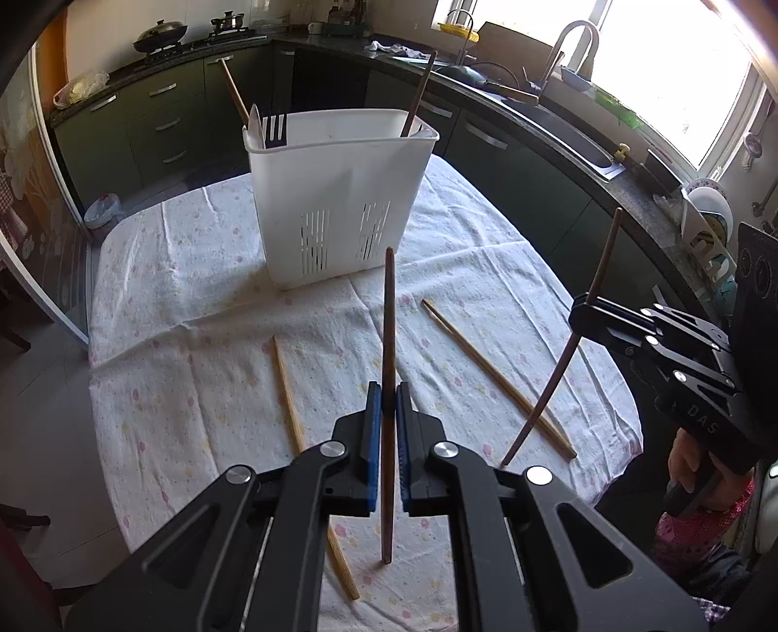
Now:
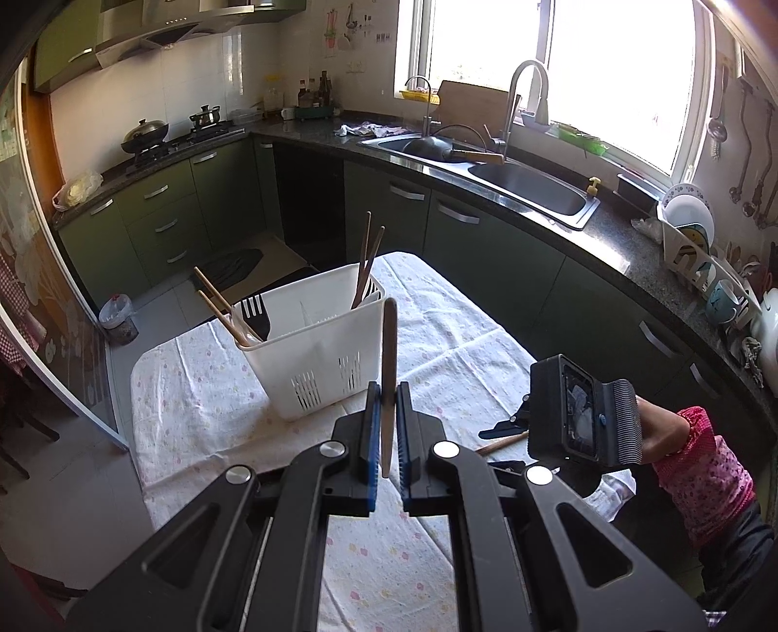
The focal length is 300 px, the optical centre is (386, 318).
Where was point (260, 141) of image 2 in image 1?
[281, 48]
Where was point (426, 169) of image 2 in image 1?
[458, 88]
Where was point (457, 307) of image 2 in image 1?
[483, 211]
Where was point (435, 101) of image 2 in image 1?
[474, 38]
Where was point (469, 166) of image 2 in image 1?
[503, 99]
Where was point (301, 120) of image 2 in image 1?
[327, 36]
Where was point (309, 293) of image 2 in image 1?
[343, 127]
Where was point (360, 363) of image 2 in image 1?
[386, 219]
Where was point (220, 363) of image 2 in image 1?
[207, 225]
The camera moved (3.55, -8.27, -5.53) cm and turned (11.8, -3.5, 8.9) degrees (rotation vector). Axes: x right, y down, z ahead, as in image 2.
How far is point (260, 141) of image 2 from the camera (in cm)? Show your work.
In image 1: (281, 48)
Lens distortion: too large to triangulate
Depth by eye ~ 135.0 cm
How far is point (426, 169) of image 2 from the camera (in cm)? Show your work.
In image 1: (458, 88)
Lens distortion: too large to triangulate
Depth by eye ~ 77.6 cm
